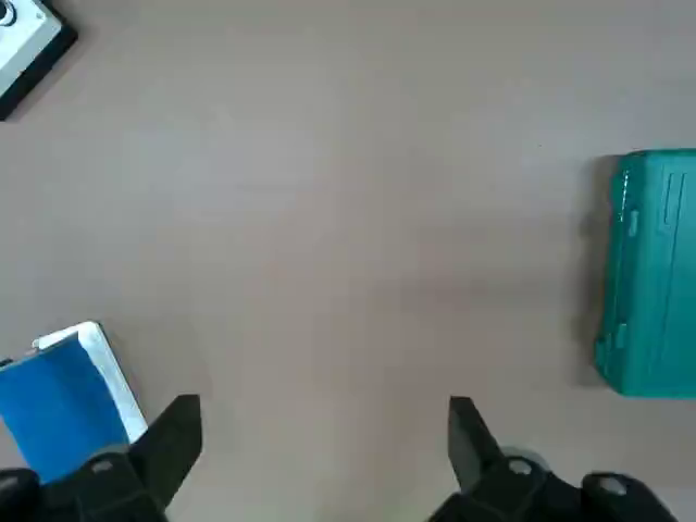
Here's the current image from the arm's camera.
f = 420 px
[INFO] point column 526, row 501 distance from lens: 0.084 m
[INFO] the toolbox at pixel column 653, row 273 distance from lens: 0.558 m
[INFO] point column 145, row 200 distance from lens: 0.614 m
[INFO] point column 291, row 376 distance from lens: 0.664 m
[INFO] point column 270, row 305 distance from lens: 0.643 m
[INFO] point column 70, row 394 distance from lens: 0.564 m
